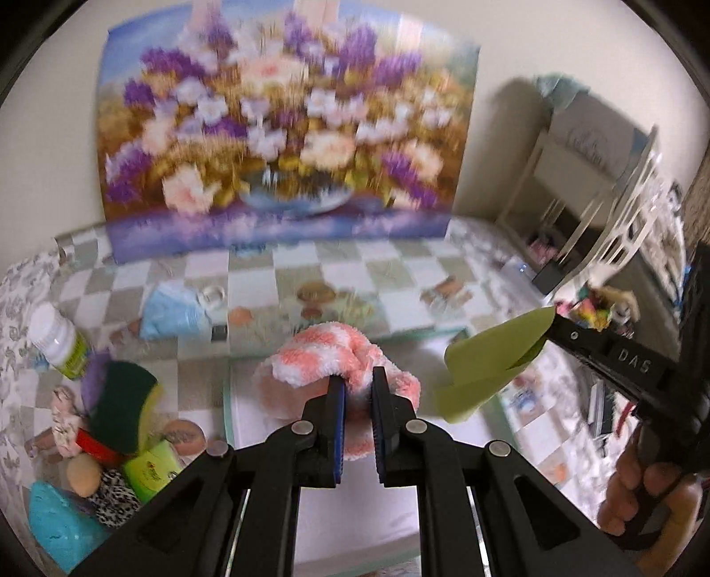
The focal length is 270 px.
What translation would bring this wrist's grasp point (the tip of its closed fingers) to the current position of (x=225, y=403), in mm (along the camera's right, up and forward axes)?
(-118, -56, 89)

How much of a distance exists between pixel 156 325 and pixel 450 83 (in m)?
0.544

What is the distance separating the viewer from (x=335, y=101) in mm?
295

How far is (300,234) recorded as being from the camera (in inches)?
15.84

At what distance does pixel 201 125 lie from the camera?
0.838 feet

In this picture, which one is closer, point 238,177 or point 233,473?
point 233,473

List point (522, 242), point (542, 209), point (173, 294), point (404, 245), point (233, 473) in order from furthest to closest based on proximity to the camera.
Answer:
1. point (542, 209)
2. point (522, 242)
3. point (404, 245)
4. point (173, 294)
5. point (233, 473)

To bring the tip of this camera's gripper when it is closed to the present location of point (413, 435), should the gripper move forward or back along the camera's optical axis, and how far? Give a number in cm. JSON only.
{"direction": "back", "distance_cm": 5.8}

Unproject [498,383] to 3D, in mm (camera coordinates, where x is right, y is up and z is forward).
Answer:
(113, -61, 186)

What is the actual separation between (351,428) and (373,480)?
0.167m

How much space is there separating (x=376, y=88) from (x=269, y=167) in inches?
7.56

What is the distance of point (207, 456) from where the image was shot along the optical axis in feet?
0.199

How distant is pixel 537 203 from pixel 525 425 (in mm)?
714

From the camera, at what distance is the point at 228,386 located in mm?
238

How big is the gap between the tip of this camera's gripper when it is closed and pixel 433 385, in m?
0.203

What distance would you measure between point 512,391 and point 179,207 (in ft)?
1.753

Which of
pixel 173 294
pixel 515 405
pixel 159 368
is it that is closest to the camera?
pixel 159 368

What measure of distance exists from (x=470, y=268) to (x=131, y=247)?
57.1cm

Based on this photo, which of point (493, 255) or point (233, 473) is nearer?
point (233, 473)

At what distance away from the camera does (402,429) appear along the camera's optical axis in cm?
7.7

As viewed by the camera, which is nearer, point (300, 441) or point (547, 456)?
point (300, 441)

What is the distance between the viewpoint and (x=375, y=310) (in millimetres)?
357

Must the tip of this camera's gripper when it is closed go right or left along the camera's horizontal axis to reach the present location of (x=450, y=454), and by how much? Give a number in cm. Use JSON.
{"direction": "right", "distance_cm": 2.6}

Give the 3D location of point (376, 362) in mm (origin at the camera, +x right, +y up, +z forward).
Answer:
(11, -27, 125)

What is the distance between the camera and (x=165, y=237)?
12.78 inches

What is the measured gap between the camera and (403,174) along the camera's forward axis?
39.2 cm

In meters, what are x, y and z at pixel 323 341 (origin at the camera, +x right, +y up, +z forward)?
(-0.013, -0.016, 0.119)
